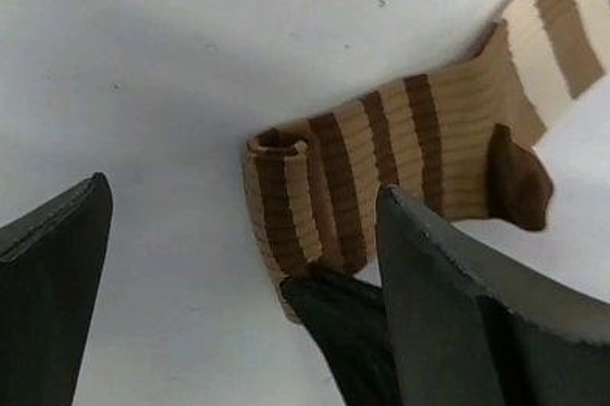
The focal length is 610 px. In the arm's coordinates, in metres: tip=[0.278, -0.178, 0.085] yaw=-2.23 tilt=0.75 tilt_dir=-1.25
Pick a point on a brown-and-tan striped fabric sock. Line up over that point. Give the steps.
Brown-and-tan striped fabric sock: at (449, 134)
Going straight down, the gripper lands at: (149, 118)
Error right in the picture ≈ 0.132 m
Error up in the picture ≈ -0.020 m
Picture right, in the arm's axes = (cos(yaw), sin(yaw)) = (cos(-2.23), sin(-2.23)) = (-0.612, -0.790)
Picture up, in the arm's axes = (-sin(yaw), cos(yaw)) = (0.790, -0.612)
Move = error right * picture right + error up * picture up = 0.132 * (-0.612, -0.790) + (-0.020) * (0.790, -0.612) = (-0.097, -0.092) m
Goal = tip + move = (0.278, -0.178) + (-0.097, -0.092) = (0.181, -0.270) m
Distance to move = sqrt((-0.097)^2 + (-0.092)^2) = 0.134 m
Lined up to begin with (within 0.02 m)? 0.134 >= 0.02, so no
